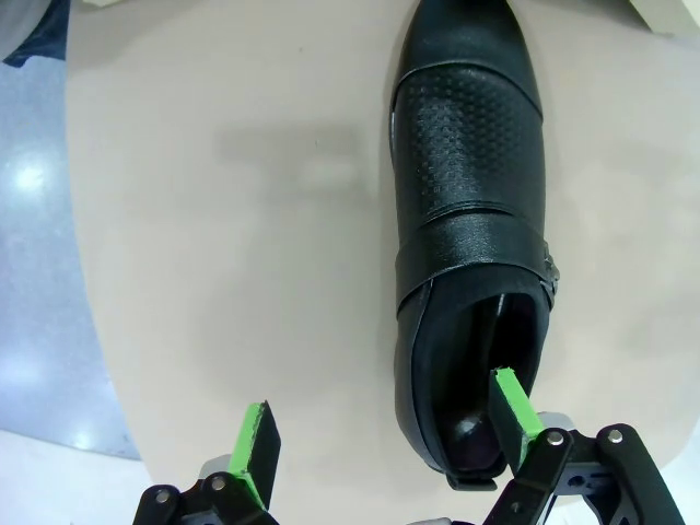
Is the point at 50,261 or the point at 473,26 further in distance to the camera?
the point at 50,261

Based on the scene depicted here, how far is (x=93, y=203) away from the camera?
21.4 cm

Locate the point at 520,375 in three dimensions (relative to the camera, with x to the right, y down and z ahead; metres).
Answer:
(0.081, 0.046, 0.182)

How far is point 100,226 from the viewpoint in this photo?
8.65 inches

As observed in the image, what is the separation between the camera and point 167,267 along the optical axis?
0.232m

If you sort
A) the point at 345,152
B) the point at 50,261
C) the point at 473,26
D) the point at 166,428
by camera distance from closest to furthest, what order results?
the point at 473,26 < the point at 345,152 < the point at 166,428 < the point at 50,261

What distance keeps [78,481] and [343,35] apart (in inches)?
74.29

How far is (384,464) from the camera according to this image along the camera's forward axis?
0.982 ft

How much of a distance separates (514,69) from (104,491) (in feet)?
6.060

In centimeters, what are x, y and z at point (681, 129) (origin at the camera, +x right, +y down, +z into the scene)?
(24.7, -11.8, 21.1)

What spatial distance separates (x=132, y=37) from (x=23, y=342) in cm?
161.1

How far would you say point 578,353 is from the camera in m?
0.273

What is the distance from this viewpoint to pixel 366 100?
20.4 cm

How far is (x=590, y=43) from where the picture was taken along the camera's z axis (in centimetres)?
19.2

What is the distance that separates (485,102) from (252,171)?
0.432 feet

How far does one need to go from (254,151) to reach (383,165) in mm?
74

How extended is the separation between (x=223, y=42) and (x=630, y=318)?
34.8cm

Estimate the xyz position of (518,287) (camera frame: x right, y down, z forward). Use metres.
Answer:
(0.063, 0.001, 0.146)

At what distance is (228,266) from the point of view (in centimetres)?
23.4

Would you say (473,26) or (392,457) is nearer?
(473,26)

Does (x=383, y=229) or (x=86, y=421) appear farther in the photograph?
(x=86, y=421)

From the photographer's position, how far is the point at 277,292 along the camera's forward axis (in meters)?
0.242

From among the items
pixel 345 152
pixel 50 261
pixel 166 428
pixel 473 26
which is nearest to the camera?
pixel 473 26
